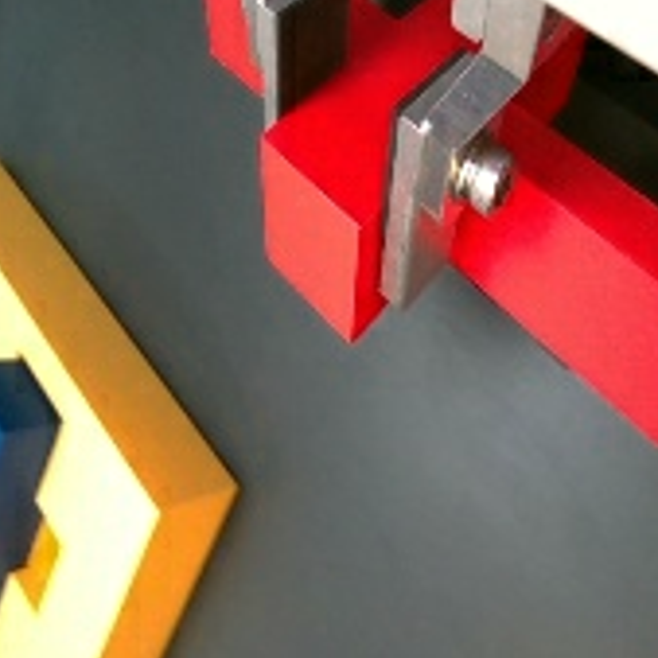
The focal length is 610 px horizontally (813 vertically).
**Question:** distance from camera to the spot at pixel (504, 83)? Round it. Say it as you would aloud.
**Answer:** Twelve centimetres.

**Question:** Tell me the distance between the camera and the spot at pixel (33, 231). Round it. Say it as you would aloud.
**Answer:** Thirty-three centimetres.

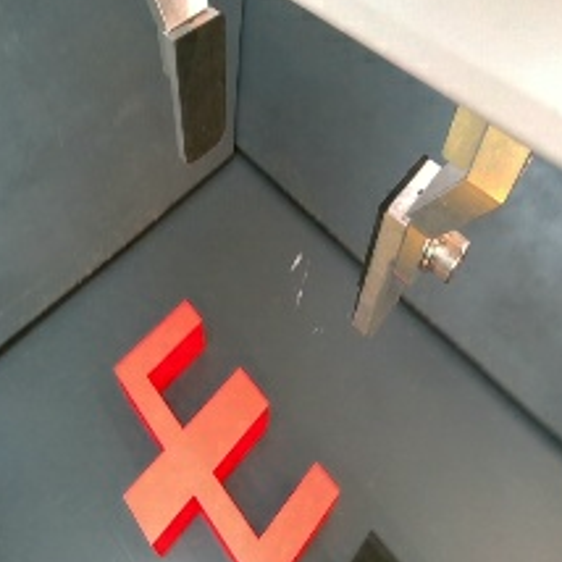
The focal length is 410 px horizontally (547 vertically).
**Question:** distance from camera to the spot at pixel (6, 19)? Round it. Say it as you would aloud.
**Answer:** Thirty-one centimetres.

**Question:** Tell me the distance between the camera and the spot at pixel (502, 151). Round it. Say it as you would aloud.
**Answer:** Ten centimetres.

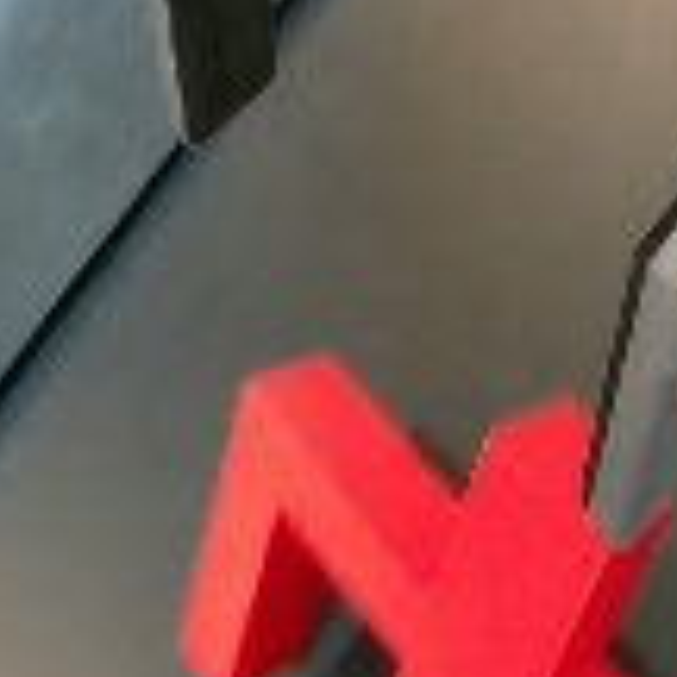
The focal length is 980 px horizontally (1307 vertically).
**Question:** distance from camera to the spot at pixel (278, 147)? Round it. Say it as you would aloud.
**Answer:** Thirty-five centimetres.

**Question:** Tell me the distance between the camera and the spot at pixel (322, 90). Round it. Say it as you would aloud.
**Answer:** Thirty-five centimetres.

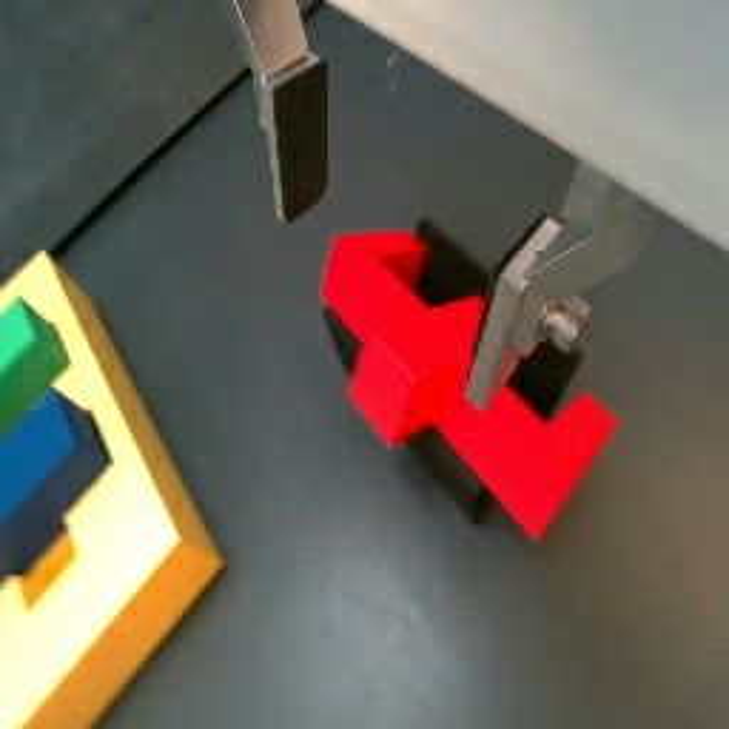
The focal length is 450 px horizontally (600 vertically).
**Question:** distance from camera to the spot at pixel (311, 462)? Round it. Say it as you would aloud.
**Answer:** Twenty-nine centimetres.

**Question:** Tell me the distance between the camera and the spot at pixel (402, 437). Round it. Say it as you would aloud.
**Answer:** Twenty-one centimetres.

